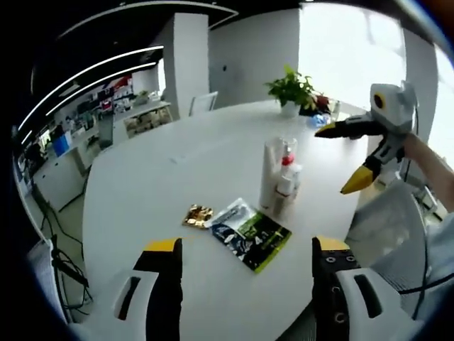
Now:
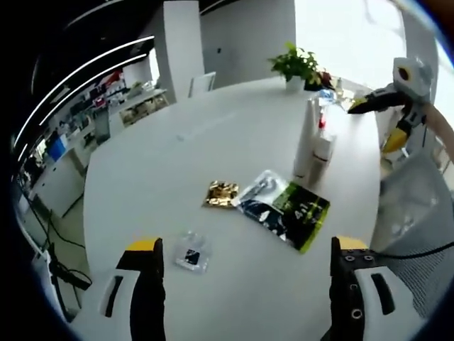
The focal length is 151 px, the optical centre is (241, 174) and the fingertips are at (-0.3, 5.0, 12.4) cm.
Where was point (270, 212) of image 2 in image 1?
[234, 235]
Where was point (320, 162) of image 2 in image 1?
[281, 197]
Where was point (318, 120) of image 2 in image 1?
[281, 159]
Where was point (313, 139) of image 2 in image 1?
[274, 177]
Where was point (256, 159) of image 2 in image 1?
[237, 187]
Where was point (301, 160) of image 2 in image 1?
[264, 194]
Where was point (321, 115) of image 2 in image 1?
[288, 152]
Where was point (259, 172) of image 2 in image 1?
[233, 200]
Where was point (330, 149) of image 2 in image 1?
[291, 186]
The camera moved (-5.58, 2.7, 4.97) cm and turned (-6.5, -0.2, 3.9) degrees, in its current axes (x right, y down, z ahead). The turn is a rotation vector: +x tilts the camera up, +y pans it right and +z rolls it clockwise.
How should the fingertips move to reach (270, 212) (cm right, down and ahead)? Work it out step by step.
Match in image 1: (234, 235)
Lens distortion: small
Without the rotation = (234, 235) rotated by (6.5, 0.2, -3.9) degrees = (238, 216)
Parallax in x = 238 - 270 = -32 px
Pixels from centre = 238 - 241 = -3 px
Depth = (focal length * move right - pixels from centre * move ahead) / parallax = (151 * (-5.58) - (-3) * 4.97) / (-32) = (-842.58 - (-14.91)) / (-32) = -827.67 / (-32) = 25.9 cm
Right of the camera ≈ 5.2 cm
Down from the camera ≈ 6.6 cm
From the fingertips = (right, down, depth) - fingertips = (5.2, 6.6, 25.9) - (-0.3, 5.0, 12.4) = (5.5, 1.6, 13.5) cm
Would closing now pinch that exact spot? no
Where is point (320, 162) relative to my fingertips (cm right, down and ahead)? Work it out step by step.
Match in image 1: (281, 197)
Lens distortion: too large to triangulate
Estimated depth ≈ 23.4 cm
Right of the camera ≈ 13.6 cm
Down from the camera ≈ -2.1 cm
From the fingertips = (right, down, depth) - fingertips = (13.6, -2.1, 23.4) - (-0.3, 5.0, 12.4) = (13.9, -7.1, 11.0) cm
Would closing now pinch that exact spot? no
